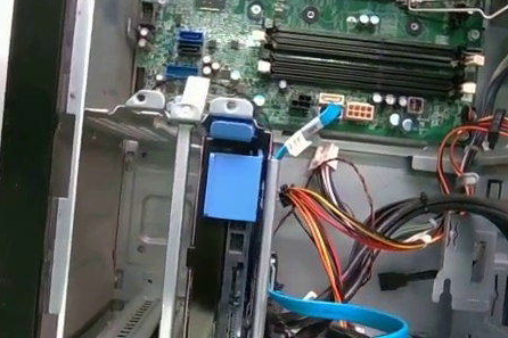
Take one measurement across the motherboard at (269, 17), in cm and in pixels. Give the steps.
Physical size ≈ 24.4 cm
Edge pixels: (142, 11), (480, 27)
Size in pixels = √((480 - 142)² + (27 - 11)²) = 338 px
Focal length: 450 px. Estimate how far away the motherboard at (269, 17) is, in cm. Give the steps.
Distance from the camera = focal length × physical size / size in pixels = 450 × 24.4 / 338 = 32.5 cm
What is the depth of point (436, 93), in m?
0.321
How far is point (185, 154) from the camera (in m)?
0.186
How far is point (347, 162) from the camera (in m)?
0.335
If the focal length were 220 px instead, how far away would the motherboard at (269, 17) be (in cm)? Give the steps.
Distance from the camera = focal length × physical size / size in pixels = 220 × 24.4 / 338 = 15.9 cm
